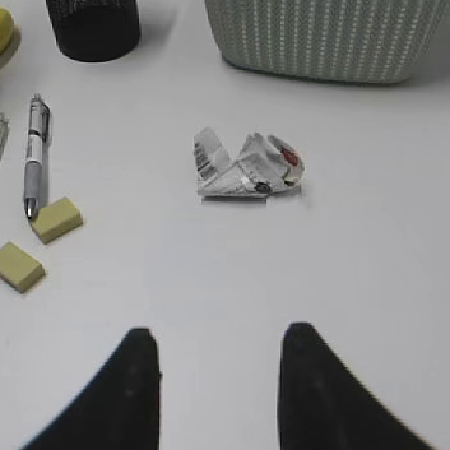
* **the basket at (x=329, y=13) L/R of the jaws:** right
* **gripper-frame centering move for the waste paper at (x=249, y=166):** right by 2.4 centimetres, down by 5.6 centimetres
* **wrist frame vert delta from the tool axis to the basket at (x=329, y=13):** up by 3.8 centimetres
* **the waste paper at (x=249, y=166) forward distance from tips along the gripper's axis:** 31.7 centimetres
